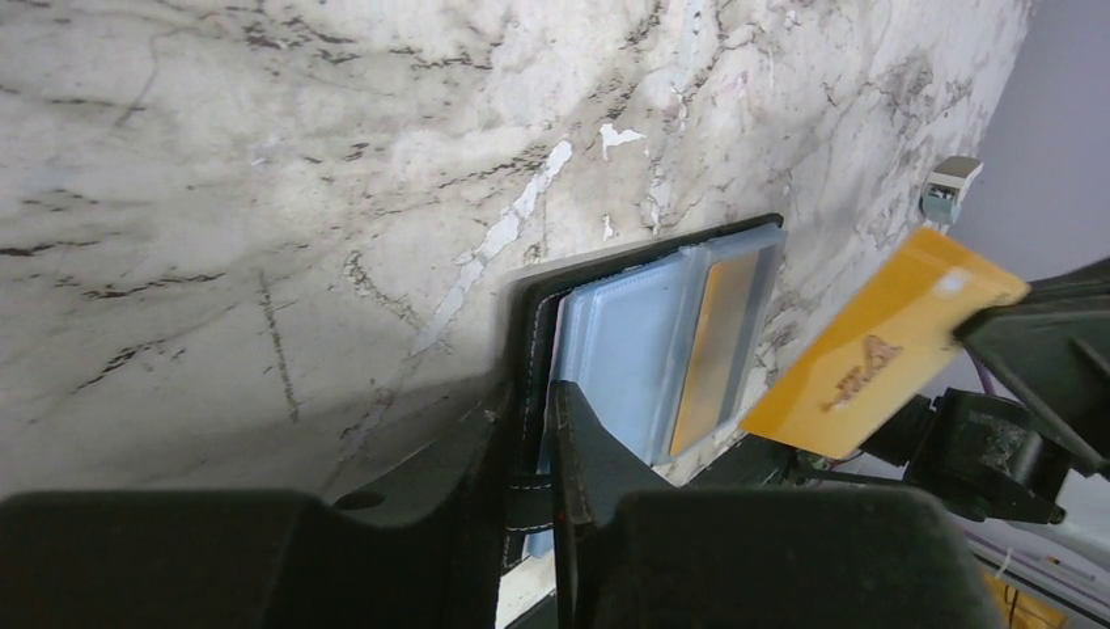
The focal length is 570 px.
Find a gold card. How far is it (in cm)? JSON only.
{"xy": [884, 346], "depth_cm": 18.0}
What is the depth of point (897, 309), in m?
0.173
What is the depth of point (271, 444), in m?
0.111
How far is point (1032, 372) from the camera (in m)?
0.188
